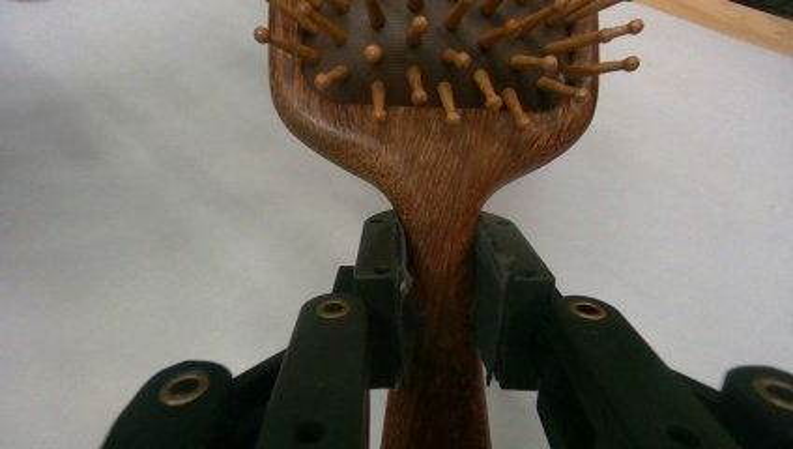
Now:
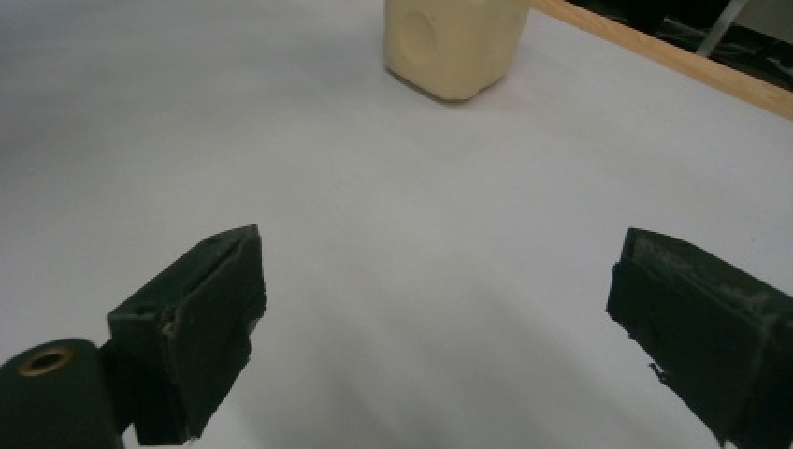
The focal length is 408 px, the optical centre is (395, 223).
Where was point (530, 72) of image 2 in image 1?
hidden
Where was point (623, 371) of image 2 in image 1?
hidden
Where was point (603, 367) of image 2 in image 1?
hidden
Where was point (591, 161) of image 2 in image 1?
[597, 137]
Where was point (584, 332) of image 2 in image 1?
hidden
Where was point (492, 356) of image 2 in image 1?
hidden
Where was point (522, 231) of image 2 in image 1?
[533, 226]
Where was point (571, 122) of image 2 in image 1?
hidden
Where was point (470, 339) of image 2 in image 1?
hidden
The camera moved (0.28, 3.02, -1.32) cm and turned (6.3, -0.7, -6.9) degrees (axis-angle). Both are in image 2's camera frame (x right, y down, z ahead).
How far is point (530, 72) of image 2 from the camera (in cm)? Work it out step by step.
Same point in image 1: hidden, so can't triangulate
Estimated depth ≈ 33.2 cm
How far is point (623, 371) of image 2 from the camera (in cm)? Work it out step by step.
Same point in image 1: hidden, so can't triangulate
Estimated depth ≈ 18.0 cm
